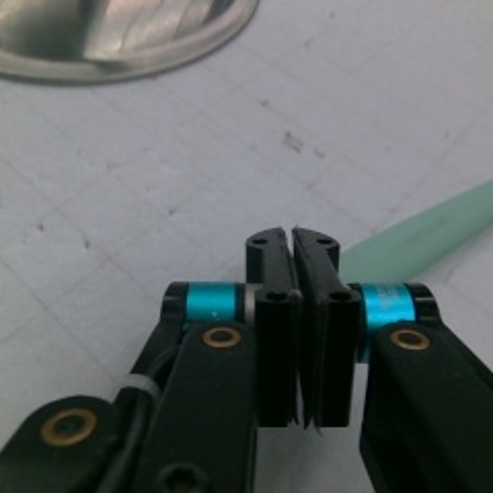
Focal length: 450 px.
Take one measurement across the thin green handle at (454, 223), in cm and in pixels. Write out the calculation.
Real size: about 1.4 cm
Edges: (444, 202), (464, 243)
Apparent size = sqrt((464 - 444)^2 + (243 - 202)^2) = 46 px
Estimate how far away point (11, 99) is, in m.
0.150
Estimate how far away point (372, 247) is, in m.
0.121
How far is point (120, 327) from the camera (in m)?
0.110
